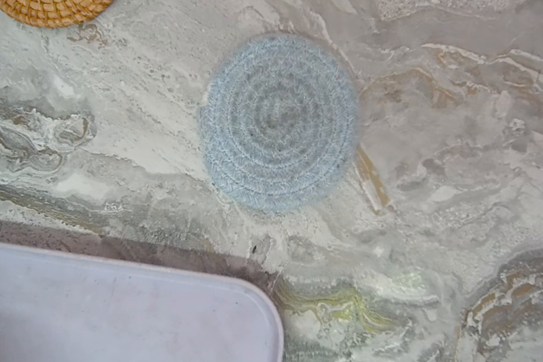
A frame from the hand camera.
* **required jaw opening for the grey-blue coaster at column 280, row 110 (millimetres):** 101
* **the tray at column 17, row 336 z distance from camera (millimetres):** 252
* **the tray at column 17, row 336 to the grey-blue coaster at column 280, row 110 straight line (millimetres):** 215
